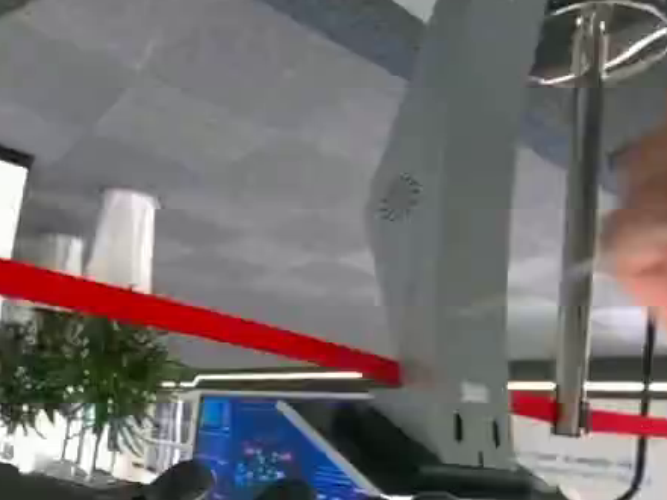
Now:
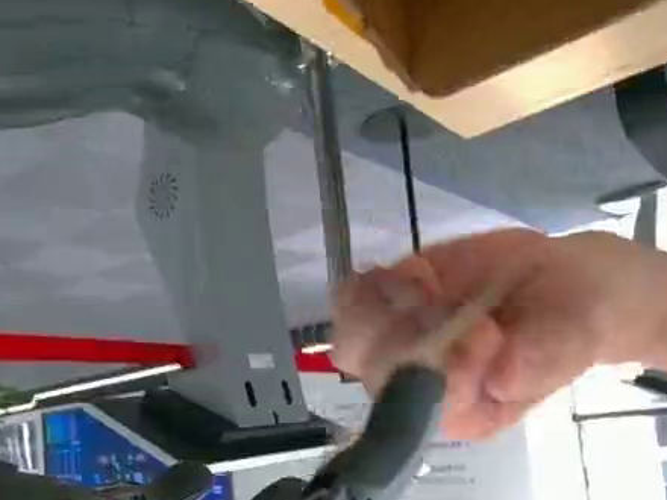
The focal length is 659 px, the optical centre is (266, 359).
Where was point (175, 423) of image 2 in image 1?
[369, 442]
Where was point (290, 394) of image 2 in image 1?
[498, 437]
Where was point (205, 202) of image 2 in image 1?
[445, 211]
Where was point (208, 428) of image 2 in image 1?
[405, 455]
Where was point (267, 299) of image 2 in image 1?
[491, 326]
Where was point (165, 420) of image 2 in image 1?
[360, 436]
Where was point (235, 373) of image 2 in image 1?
[445, 402]
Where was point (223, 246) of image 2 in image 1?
[456, 261]
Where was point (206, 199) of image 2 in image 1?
[447, 208]
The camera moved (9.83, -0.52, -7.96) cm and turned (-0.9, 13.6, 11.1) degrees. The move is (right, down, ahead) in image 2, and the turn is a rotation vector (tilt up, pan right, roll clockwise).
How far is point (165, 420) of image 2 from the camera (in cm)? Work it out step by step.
In image 1: (360, 436)
Lens distortion: small
With the camera's turn undone = (360, 436) rotated by (0.9, -13.6, -11.1) degrees = (216, 421)
Shift in x = 216 - 165 = 51 px
Pixels from centre = 216 - 266 = -50 px
Depth = (focal length · move right - pixels from centre · move ahead) / shift = (659 · 9.83 - (-50) · (-7.96)) / 51 = (6477.97 - 398) / 51 = 6079.97 / 51 = 119.2 cm
